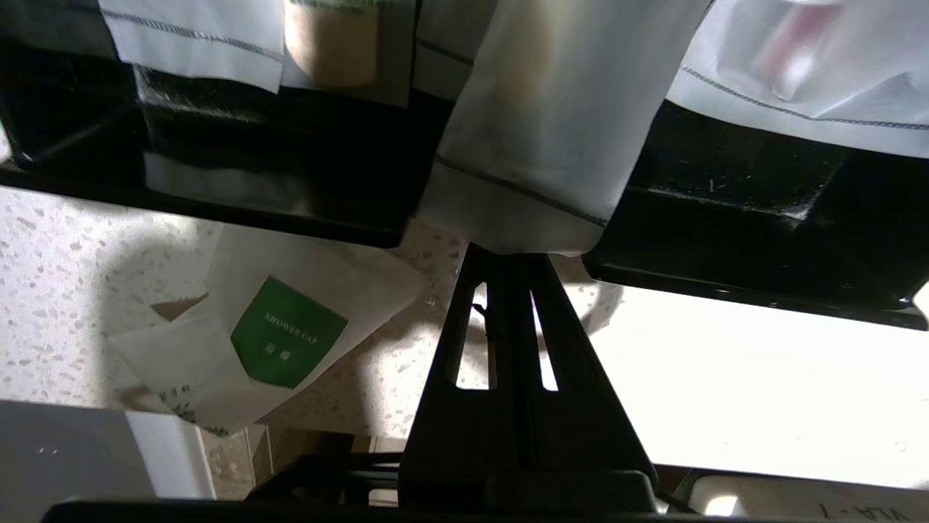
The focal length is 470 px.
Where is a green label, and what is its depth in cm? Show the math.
Location: (288, 329)
Edge pixels: (257, 380), (308, 298)
Size in pixels = sqrt((308 - 257)^2 + (380 - 298)^2) = 97 px
Actual size ≈ 3.0 cm
Depth = focal length * actual size / size in pixels = 470 * 3.0 / 97 = 14.5 cm
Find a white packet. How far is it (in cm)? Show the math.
Location: (201, 38)
Edge pixels: (115, 46), (282, 46)
Size in pixels = 282 - 115 = 167 px
Actual size ≈ 4.1 cm
Depth = focal length * actual size / size in pixels = 470 * 4.1 / 167 = 11.5 cm
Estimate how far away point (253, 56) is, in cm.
11.5
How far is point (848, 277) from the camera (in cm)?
11.7
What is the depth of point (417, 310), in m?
0.181
